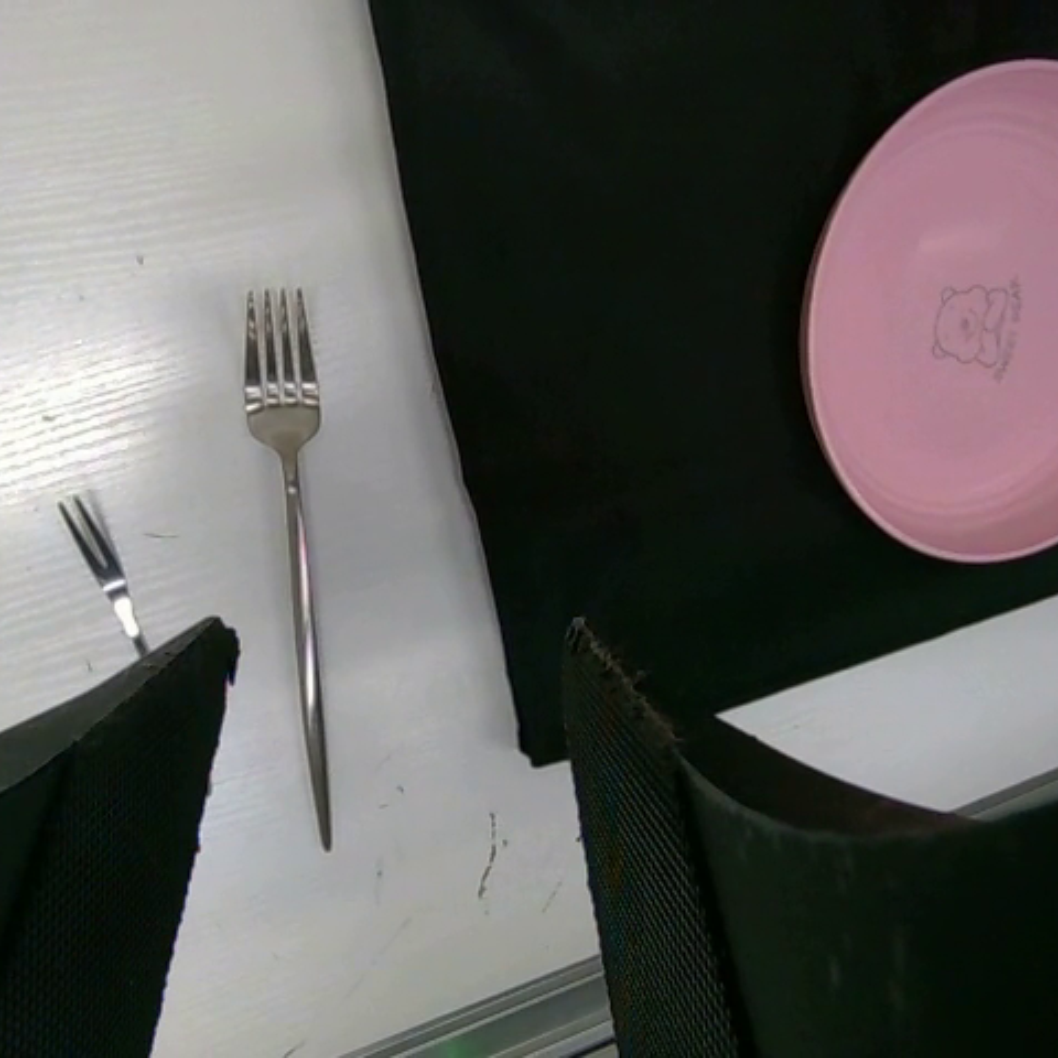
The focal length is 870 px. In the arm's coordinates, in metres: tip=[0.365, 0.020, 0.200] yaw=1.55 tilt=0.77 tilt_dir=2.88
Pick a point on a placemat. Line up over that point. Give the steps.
Placemat: at (629, 166)
Going straight down, the gripper lands at: (303, 514)
Error right in the picture ≈ 0.123 m
Error up in the picture ≈ 0.131 m
Picture right, in the arm's axes = (cos(yaw), sin(yaw)) = (cos(1.55), sin(1.55)) = (0.021, 1.000)
Picture up, in the arm's axes = (-sin(yaw), cos(yaw)) = (-1.000, 0.021)
Move = error right × picture right + error up × picture up = 0.123 × (0.021, 1.000) + 0.131 × (-1.000, 0.021) = (-0.128, 0.126) m
Target = tip + move = (0.365, 0.020) + (-0.128, 0.126) = (0.237, 0.146) m
Length of the move = √((-0.128)² + 0.126²) = 0.180 m
Lined up to begin with (within 0.02 m)? 0.180 ≥ 0.02, so no
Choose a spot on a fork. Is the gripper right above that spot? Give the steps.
Fork: at (89, 538)
Going straight down, the gripper lands at: (303, 514)
Error right in the picture ≈ -0.077 m
Error up in the picture ≈ -0.008 m
Picture right, in the arm's axes = (cos(yaw), sin(yaw)) = (cos(1.55), sin(1.55)) = (0.021, 1.000)
Picture up, in the arm's axes = (-sin(yaw), cos(yaw)) = (-1.000, 0.021)
Move = error right × picture right + error up × picture up = -0.077 × (0.021, 1.000) + (-0.008) × (-1.000, 0.021) = (0.006, -0.077) m
Target = tip + move = (0.365, 0.020) + (0.006, -0.077) = (0.371, -0.057) m
Length of the move = √(0.006² + (-0.077)²) = 0.077 m
Lined up (within 0.02 m)? 0.077 ≥ 0.02, so no
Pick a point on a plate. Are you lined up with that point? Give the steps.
Plate: at (966, 331)
Going straight down, the gripper lands at: (303, 514)
Error right in the picture ≈ 0.286 m
Error up in the picture ≈ 0.074 m
Picture right, in the arm's axes = (cos(yaw), sin(yaw)) = (cos(1.55), sin(1.55)) = (0.021, 1.000)
Picture up, in the arm's axes = (-sin(yaw), cos(yaw)) = (-1.000, 0.021)
Move = error right × picture right + error up × picture up = 0.286 × (0.021, 1.000) + 0.074 × (-1.000, 0.021) = (-0.068, 0.288) m
Target = tip + move = (0.365, 0.020) + (-0.068, 0.288) = (0.297, 0.308) m
Length of the move = √((-0.068)² + 0.288²) = 0.296 m
Lined up (within 0.02 m)? 0.296 ≥ 0.02, so no
